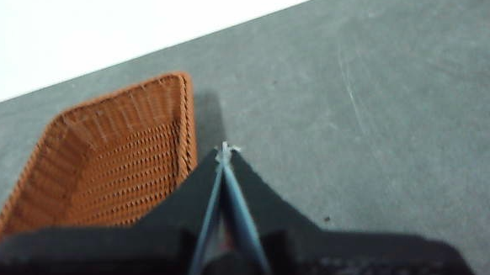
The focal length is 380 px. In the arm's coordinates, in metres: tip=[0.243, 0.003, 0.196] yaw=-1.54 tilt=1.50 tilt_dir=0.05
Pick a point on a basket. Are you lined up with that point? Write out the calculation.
Basket: pixel (111, 160)
Where the gripper would land if lowered vertically: below the image
Offset right in the image ≈ -0.196 m
Offset up in the image ≈ 0.274 m
Image right, in the arm's axes = (cos(yaw), sin(yaw)) = (cos(-1.54), sin(-1.54)) = (0.031, -1.000)
Image up, in the arm's axes = (-sin(yaw), cos(yaw)) = (1.000, 0.031)
Move = offset right · image right + offset up · image up = -0.196 · (0.031, -1.000) + 0.274 · (1.000, 0.031) = (0.268, 0.204) m
New position = tip + move = (0.243, 0.003) + (0.268, 0.204) = (0.511, 0.207) m
Distance to move = √(0.268² + 0.204²) = 0.337 m
Lined up (within 0.02 m)? 0.337 ≥ 0.02, so no
